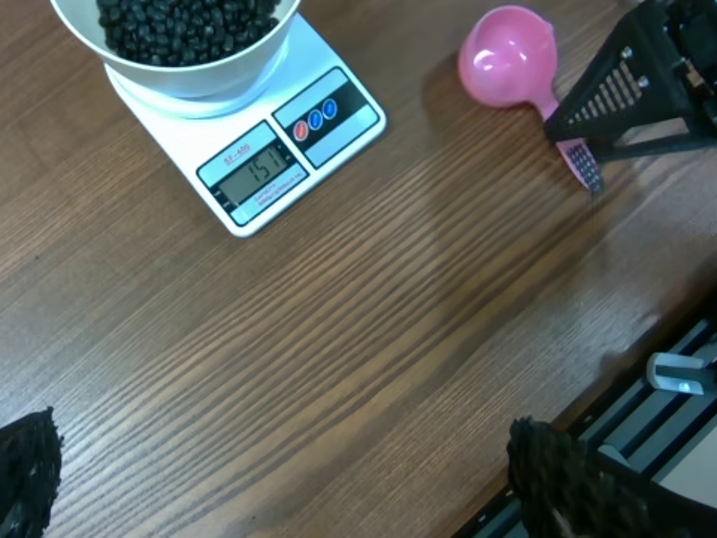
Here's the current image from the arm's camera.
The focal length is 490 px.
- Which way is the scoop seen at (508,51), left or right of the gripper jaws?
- Easy: right.
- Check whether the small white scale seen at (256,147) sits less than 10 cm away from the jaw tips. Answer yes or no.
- No.
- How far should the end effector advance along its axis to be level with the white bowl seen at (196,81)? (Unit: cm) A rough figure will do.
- Roughly 25 cm.
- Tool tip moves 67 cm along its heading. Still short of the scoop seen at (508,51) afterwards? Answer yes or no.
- No.
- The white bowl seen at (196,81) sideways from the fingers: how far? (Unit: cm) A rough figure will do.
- About 6 cm to the left.
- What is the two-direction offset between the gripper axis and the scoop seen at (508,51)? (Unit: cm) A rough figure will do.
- It's 16 cm to the right and 6 cm up.
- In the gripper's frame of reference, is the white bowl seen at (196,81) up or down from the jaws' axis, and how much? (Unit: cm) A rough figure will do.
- Shift 5 cm up.
